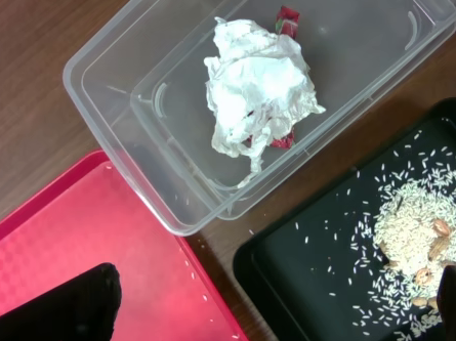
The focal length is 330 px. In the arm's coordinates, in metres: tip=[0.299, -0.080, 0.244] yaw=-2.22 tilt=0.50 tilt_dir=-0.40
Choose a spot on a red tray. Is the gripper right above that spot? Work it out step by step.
Red tray: at (84, 225)
Where the gripper would land: (312, 205)
Error right in the picture ≈ -0.265 m
Error up in the picture ≈ -0.029 m
Picture right, in the arm's axes = (cos(yaw), sin(yaw)) = (cos(-2.22), sin(-2.22)) = (-0.605, -0.797)
Picture up, in the arm's axes = (-sin(yaw), cos(yaw)) = (0.797, -0.605)
Move = error right × picture right + error up × picture up = -0.265 × (-0.605, -0.797) + (-0.029) × (0.797, -0.605) = (0.137, 0.229) m
Target = tip + move = (0.299, -0.080) + (0.137, 0.229) = (0.436, 0.149) m
Length of the move = √(0.137² + 0.229²) = 0.267 m
Lined up (within 0.02 m)? 0.267 ≥ 0.02, so no
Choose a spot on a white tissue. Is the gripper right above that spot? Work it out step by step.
White tissue: at (259, 84)
Where the gripper would land: (312, 205)
Error right in the picture ≈ -0.047 m
Error up in the picture ≈ 0.116 m
Picture right, in the arm's axes = (cos(yaw), sin(yaw)) = (cos(-2.22), sin(-2.22)) = (-0.605, -0.797)
Picture up, in the arm's axes = (-sin(yaw), cos(yaw)) = (0.797, -0.605)
Move = error right × picture right + error up × picture up = -0.047 × (-0.605, -0.797) + 0.116 × (0.797, -0.605) = (0.121, -0.033) m
Target = tip + move = (0.299, -0.080) + (0.121, -0.033) = (0.420, -0.113) m
Length of the move = √(0.121² + (-0.033)²) = 0.125 m
Lined up (within 0.02 m)? 0.125 ≥ 0.02, so no
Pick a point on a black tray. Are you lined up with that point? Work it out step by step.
Black tray: at (287, 282)
Where the gripper would land: (312, 205)
Error right in the picture ≈ -0.026 m
Error up in the picture ≈ -0.081 m
Picture right, in the arm's axes = (cos(yaw), sin(yaw)) = (cos(-2.22), sin(-2.22)) = (-0.605, -0.797)
Picture up, in the arm's axes = (-sin(yaw), cos(yaw)) = (0.797, -0.605)
Move = error right × picture right + error up × picture up = -0.026 × (-0.605, -0.797) + (-0.081) × (0.797, -0.605) = (-0.049, 0.070) m
Target = tip + move = (0.299, -0.080) + (-0.049, 0.070) = (0.250, -0.010) m
Length of the move = √((-0.049)² + 0.070²) = 0.085 m
Lined up (within 0.02 m)? 0.085 ≥ 0.02, so no
